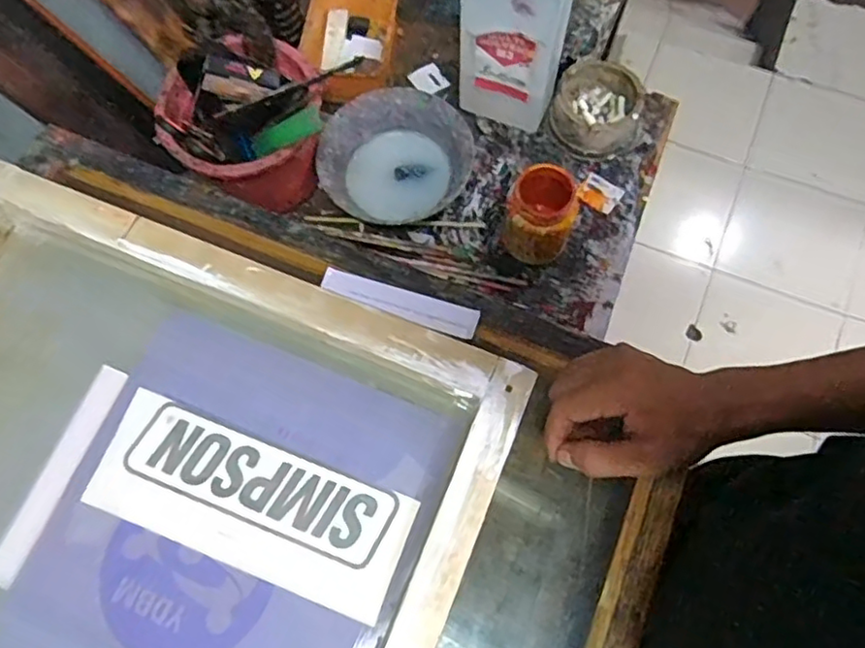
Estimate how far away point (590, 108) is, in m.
0.663
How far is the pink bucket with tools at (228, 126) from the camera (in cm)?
61.8
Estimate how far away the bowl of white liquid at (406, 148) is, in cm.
67.0
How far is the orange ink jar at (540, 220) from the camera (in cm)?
62.5
